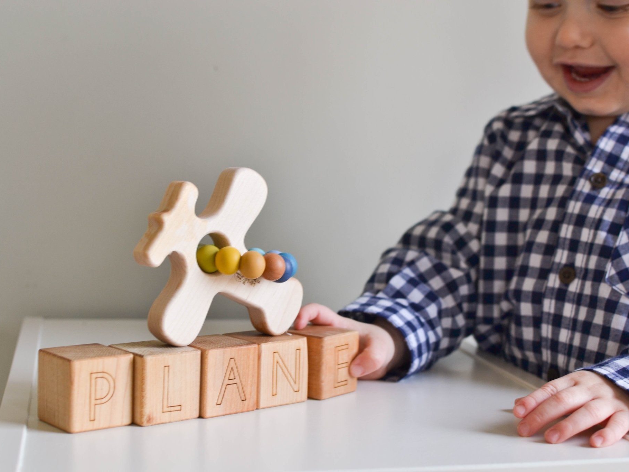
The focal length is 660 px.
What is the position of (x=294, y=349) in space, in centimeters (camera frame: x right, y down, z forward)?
(-2, 10, 60)

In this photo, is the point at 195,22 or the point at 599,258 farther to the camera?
the point at 195,22

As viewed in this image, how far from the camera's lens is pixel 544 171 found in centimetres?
85

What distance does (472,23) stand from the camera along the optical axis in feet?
3.37

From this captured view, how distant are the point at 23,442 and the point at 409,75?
749mm

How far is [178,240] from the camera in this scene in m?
0.54

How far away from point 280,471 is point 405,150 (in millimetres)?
657

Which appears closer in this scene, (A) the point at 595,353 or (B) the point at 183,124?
(A) the point at 595,353

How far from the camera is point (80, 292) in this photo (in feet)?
2.97

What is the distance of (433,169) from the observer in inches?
40.7

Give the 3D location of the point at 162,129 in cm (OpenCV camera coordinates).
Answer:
(-21, -15, 90)

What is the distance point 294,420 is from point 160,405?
0.37 ft

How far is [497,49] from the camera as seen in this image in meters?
1.05

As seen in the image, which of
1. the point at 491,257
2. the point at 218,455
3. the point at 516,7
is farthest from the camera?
the point at 516,7

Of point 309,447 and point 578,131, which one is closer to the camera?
point 309,447

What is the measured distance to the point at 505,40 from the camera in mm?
1055

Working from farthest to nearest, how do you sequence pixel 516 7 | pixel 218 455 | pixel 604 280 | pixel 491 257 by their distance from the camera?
pixel 516 7 → pixel 491 257 → pixel 604 280 → pixel 218 455

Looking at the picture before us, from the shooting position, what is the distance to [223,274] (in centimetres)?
57

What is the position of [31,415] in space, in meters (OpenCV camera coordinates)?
(-0.23, 0.14, 0.53)

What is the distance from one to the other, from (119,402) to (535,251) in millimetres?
538

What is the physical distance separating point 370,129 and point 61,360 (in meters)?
0.62

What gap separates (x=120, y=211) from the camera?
35.5 inches

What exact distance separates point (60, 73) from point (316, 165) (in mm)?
370
